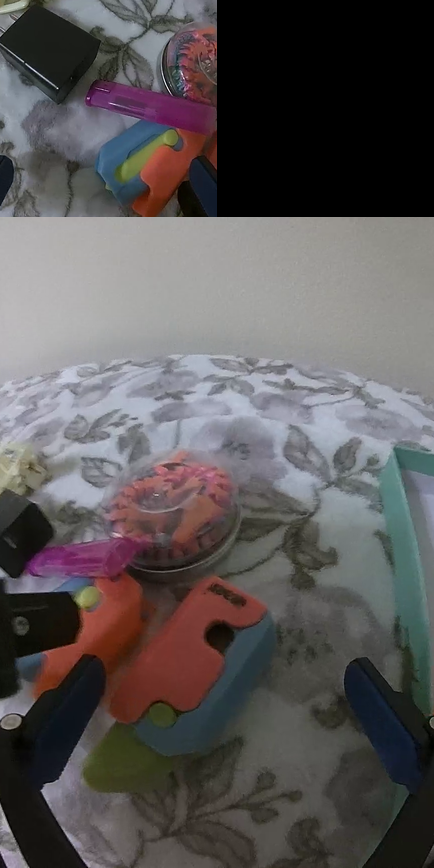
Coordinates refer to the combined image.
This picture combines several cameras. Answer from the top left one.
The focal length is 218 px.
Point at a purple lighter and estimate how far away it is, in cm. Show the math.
Position in the image: (147, 106)
Edge pixels: (148, 121), (155, 91)
Apparent size = √((155 - 148)² + (121 - 91)²) = 31 px
True size ≈ 1.8 cm
Distance from the camera = focal length · true size / apparent size = 218 · 1.8 / 31 = 12.7 cm
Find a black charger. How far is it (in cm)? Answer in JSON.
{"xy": [48, 53], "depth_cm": 11.6}
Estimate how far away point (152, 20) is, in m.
0.167
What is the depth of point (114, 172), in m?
0.117
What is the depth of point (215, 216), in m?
0.077
